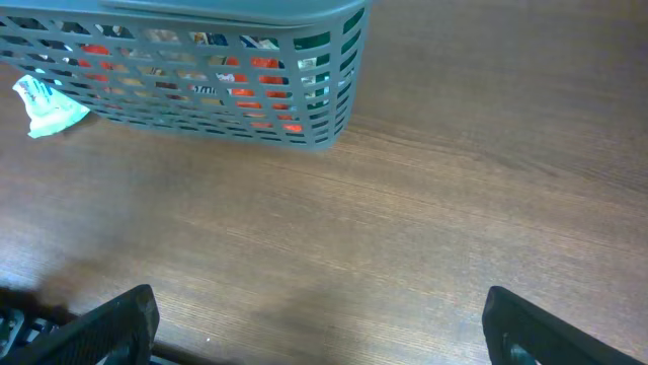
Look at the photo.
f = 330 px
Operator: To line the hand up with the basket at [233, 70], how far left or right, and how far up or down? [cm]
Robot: Left: 7 cm, then up: 4 cm.
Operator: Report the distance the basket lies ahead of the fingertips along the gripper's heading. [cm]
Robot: Around 20 cm.
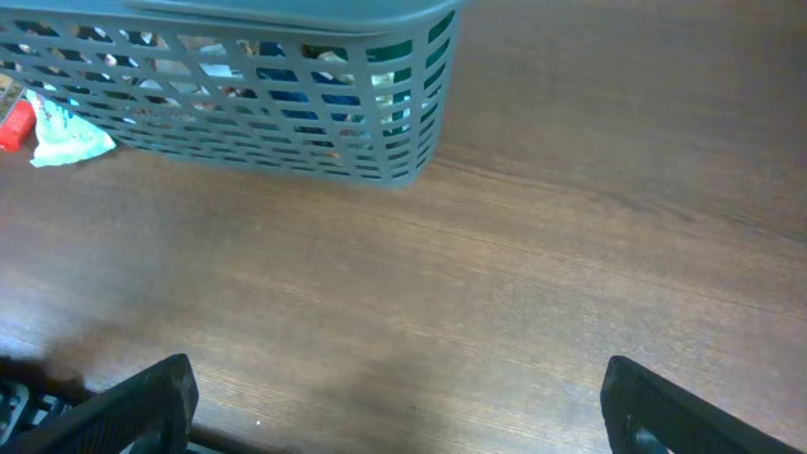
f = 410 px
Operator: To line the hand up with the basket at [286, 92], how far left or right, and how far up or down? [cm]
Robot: Left: 8 cm, then up: 4 cm.
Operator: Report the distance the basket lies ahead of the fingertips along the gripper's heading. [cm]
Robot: Around 22 cm.
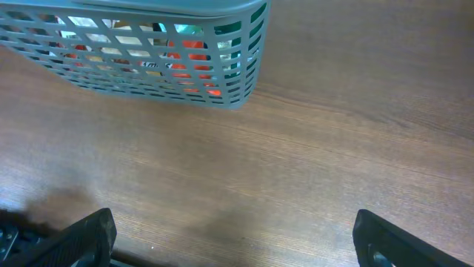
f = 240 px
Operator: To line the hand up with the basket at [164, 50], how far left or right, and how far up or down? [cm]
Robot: Left: 8 cm, then up: 4 cm.
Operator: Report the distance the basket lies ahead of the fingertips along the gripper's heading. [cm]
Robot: Around 20 cm.
